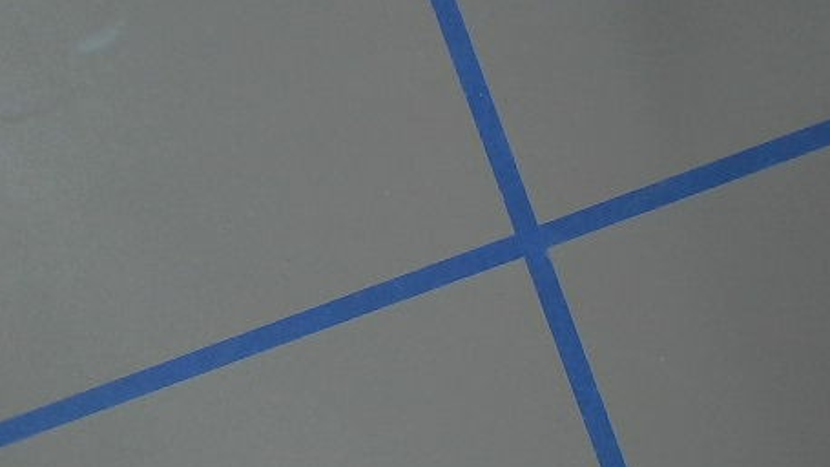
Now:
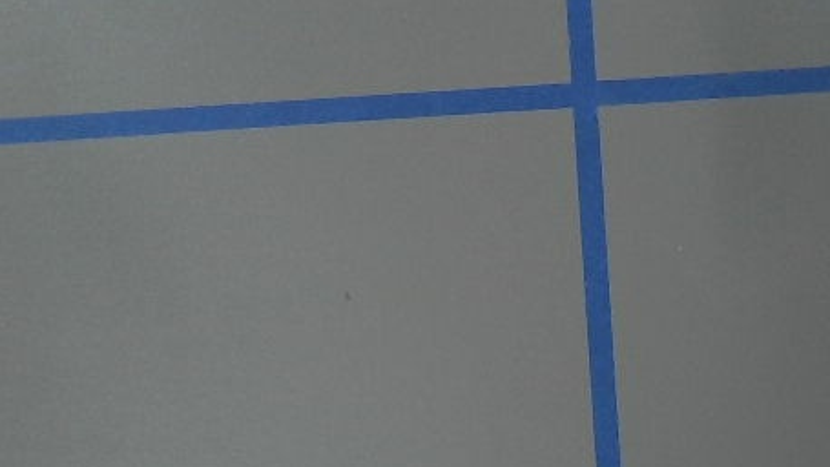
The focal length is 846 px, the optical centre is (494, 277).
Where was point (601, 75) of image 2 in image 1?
[541, 219]
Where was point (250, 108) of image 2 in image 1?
[228, 344]
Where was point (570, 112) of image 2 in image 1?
[522, 261]
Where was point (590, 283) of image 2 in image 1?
[588, 415]
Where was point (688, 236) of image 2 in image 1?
[667, 344]
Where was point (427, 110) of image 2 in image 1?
[390, 298]
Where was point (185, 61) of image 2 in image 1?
[156, 318]
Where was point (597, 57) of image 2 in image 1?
[533, 204]
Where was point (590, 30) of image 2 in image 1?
[518, 181]
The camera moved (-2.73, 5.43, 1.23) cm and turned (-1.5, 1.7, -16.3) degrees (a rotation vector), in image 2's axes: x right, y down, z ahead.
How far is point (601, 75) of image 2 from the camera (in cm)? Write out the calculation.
In image 1: (541, 219)
Lens distortion: small
With the camera's turn undone = (541, 219) rotated by (1.5, -1.7, 16.3) degrees = (534, 209)
Shift in y = 209 - 75 = 134 px
Pixels from centre = 209 - 277 = -68 px
Depth = (focal length * move down - pixels from centre * move ahead) / shift = (846 * 5.43 - (-68) * 1.23) / 134 = (4593.78 - (-83.64)) / 134 = 4677.42 / 134 = 34.9 cm
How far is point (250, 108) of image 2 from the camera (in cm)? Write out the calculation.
In image 1: (228, 344)
Lens distortion: small
With the camera's turn undone = (228, 344) rotated by (1.5, -1.7, 16.3) degrees = (196, 241)
Shift in y = 241 - 108 = 133 px
Pixels from centre = 241 - 277 = -36 px
Depth = (focal length * move down - pixels from centre * move ahead) / shift = (846 * 5.43 - (-36) * 1.23) / 133 = (4593.78 - (-44.28)) / 133 = 4638.06 / 133 = 34.9 cm
